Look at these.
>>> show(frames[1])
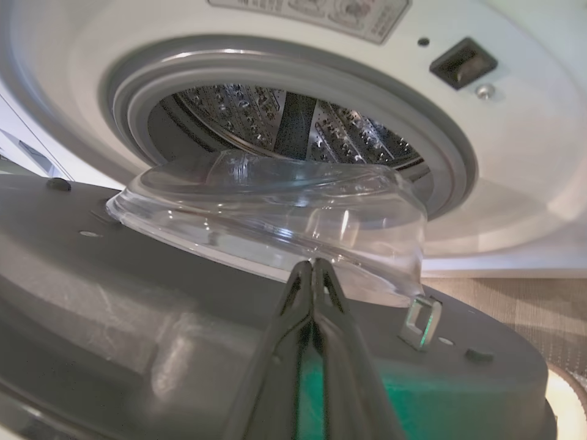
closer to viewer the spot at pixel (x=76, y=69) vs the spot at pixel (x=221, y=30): spot at pixel (x=221, y=30)
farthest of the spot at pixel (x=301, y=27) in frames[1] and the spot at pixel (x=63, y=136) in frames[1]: spot at pixel (x=63, y=136) in frames[1]
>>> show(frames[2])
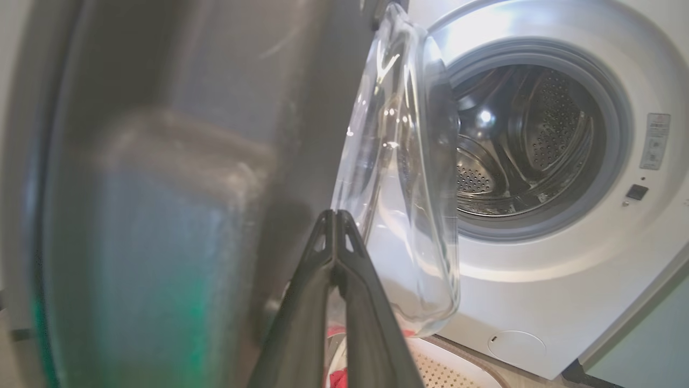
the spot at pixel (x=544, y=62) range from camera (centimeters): 36.5
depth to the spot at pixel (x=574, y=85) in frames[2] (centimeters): 35.7
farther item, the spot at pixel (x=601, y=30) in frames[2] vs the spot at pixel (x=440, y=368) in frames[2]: spot at pixel (x=440, y=368) in frames[2]
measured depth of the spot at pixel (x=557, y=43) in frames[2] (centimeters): 35.0
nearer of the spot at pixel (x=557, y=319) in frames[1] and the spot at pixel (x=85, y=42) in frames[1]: spot at pixel (x=85, y=42) in frames[1]
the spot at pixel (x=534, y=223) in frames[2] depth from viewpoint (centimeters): 46.2
